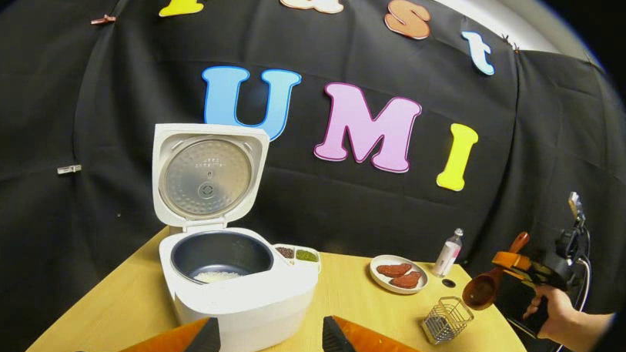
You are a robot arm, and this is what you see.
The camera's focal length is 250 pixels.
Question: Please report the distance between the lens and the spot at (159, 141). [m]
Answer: 0.379 m

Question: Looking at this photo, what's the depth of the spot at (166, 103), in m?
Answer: 0.736 m

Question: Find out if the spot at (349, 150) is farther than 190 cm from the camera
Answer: No

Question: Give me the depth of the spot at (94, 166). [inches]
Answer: 26.6 in

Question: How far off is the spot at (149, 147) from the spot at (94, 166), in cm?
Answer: 26.5 cm

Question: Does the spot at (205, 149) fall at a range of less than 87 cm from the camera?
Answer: Yes

